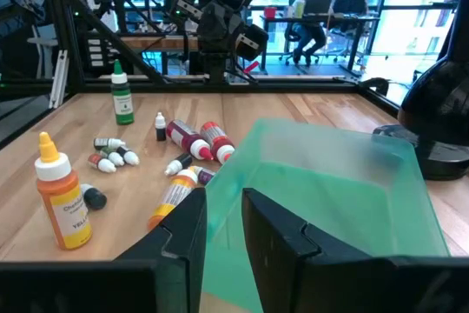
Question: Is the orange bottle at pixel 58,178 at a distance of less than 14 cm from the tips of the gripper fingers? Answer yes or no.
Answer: no

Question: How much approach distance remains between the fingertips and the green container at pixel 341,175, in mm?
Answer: ~254 mm

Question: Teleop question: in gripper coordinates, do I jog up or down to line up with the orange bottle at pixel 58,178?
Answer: down

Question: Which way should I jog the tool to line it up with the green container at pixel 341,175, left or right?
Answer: right

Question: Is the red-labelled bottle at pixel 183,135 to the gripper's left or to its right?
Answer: left

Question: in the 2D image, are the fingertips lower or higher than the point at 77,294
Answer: higher

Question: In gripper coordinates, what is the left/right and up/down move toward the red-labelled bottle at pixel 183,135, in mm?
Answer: 41 mm left / 69 mm down

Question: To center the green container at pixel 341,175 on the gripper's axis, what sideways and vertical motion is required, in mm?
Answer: 178 mm right / 104 mm down

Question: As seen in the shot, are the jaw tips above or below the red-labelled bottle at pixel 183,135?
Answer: below

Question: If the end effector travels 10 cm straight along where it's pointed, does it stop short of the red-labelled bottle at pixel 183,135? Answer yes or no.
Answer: yes

